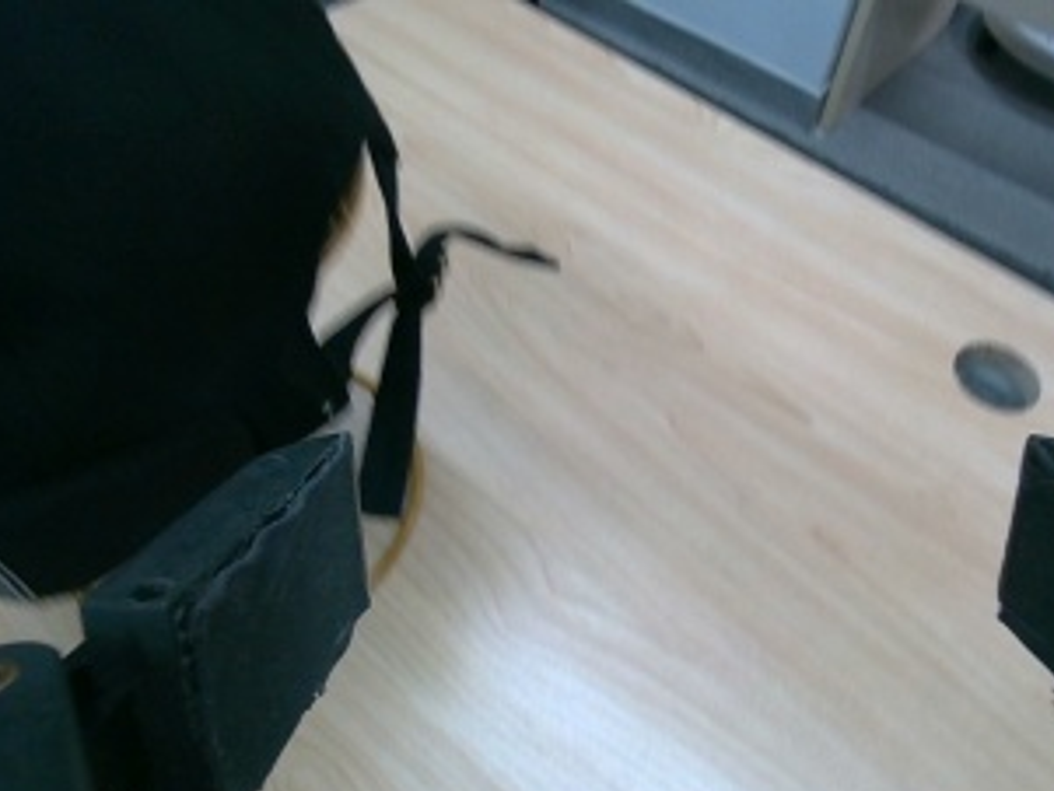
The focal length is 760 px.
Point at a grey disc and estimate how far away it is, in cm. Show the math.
Pixel: (996, 376)
Endpoints: (958, 357), (1037, 396)
Apparent size = sqrt((1037 - 958)^2 + (396 - 357)^2) = 88 px
Real size: about 4.7 cm
Distance from the camera = focal length * real size / apparent size = 760 * 4.7 / 88 = 40.6 cm
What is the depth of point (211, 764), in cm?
6.3
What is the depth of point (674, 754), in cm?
30.3
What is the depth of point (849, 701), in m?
0.321
